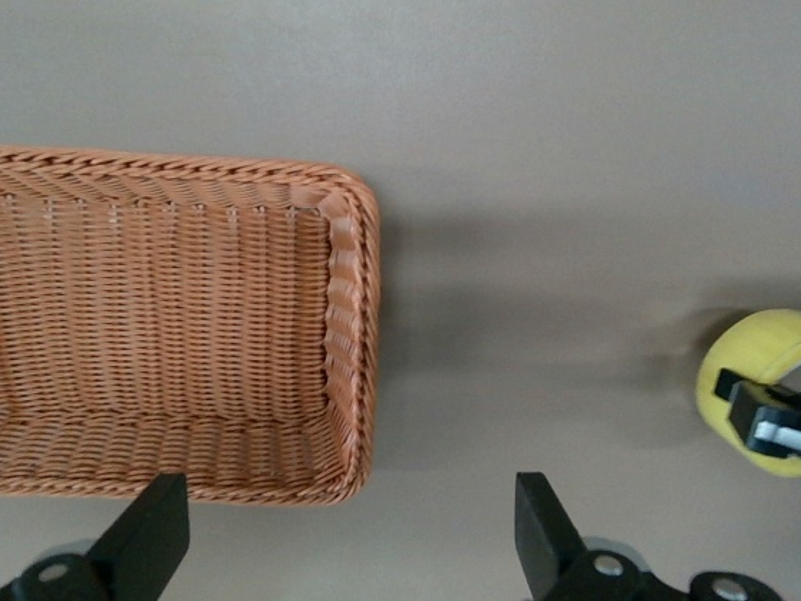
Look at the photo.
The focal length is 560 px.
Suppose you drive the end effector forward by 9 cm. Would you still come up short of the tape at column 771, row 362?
yes
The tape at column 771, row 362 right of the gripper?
yes
